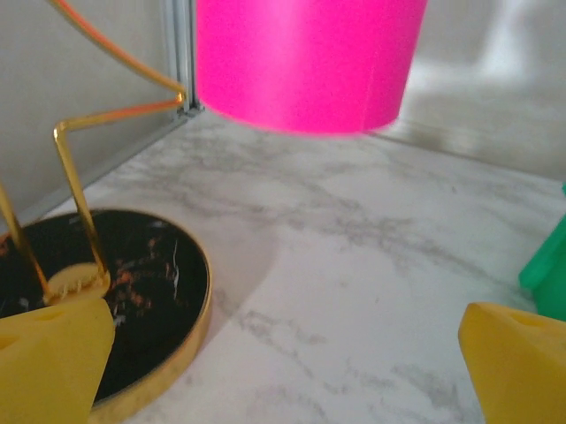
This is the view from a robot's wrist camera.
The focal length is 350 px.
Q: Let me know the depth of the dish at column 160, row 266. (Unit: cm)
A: 22.1
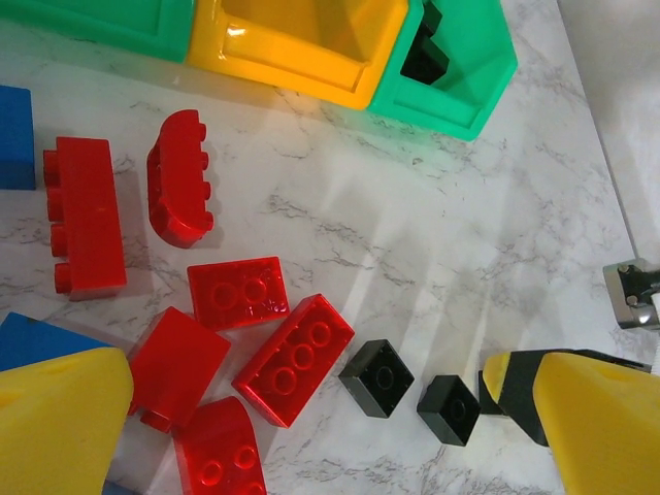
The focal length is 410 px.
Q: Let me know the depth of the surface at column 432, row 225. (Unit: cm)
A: 32.7
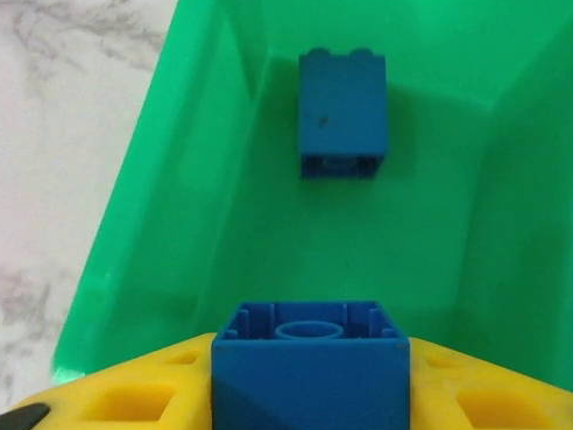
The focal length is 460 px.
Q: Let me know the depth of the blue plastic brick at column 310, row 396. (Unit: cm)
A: 7.2
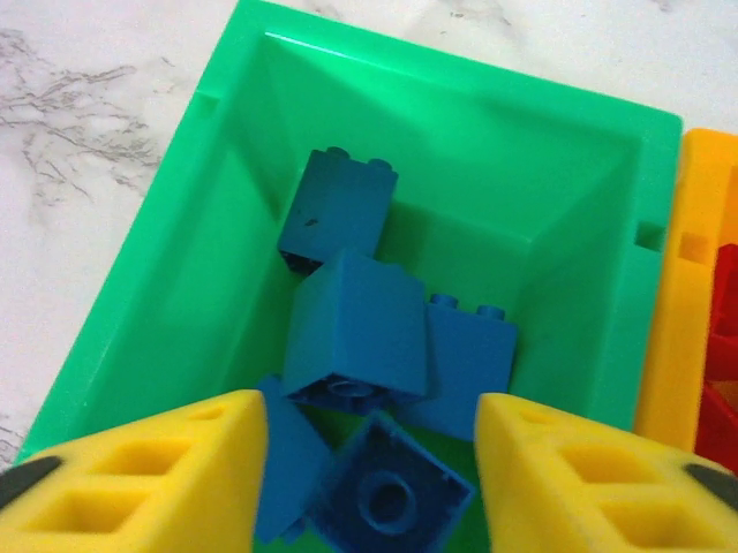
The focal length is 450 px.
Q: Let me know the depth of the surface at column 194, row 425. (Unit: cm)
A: 7.5
